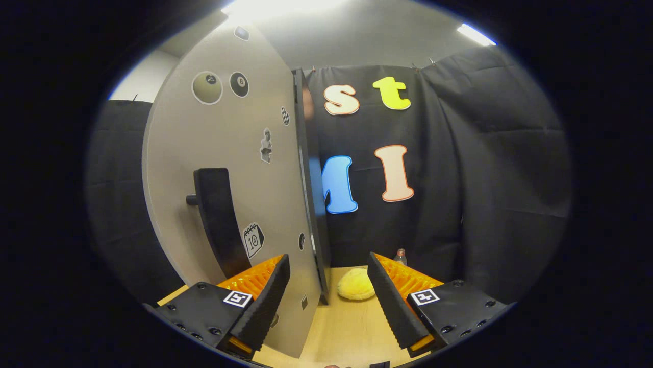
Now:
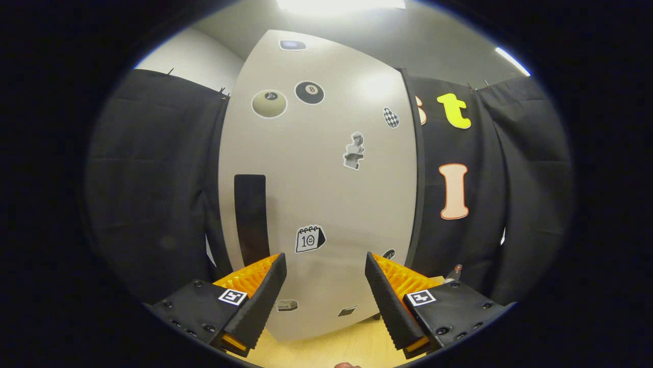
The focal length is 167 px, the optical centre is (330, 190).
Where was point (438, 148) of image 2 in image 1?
[374, 133]
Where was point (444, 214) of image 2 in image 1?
[385, 197]
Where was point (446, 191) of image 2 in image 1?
[385, 173]
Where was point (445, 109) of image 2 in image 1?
[381, 93]
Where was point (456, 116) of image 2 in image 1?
[394, 99]
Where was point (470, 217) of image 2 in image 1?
[419, 198]
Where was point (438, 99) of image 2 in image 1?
[374, 84]
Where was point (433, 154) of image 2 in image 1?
[368, 139]
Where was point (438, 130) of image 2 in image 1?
[374, 114]
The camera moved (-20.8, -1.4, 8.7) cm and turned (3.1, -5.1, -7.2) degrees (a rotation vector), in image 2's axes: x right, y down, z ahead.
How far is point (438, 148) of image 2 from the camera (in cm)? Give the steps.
In image 1: (374, 133)
Lens distortion: too large to triangulate
Depth by eye: about 64.8 cm
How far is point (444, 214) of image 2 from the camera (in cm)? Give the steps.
In image 1: (385, 197)
Lens distortion: too large to triangulate
Depth by eye: about 64.3 cm
